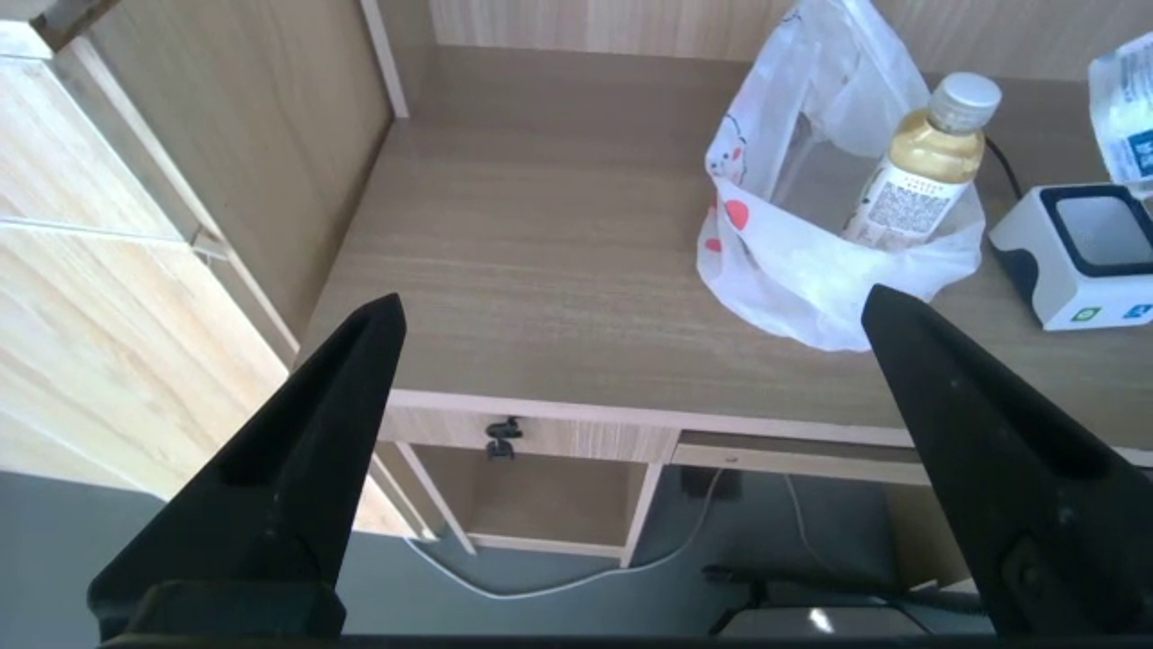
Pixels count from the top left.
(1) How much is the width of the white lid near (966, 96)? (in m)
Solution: Just about 0.04 m.
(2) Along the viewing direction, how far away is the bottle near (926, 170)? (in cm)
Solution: The depth is 42 cm.
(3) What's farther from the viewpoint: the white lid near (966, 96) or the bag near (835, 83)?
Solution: The bag, by depth.
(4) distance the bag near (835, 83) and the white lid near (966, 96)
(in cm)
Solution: roughly 23 cm
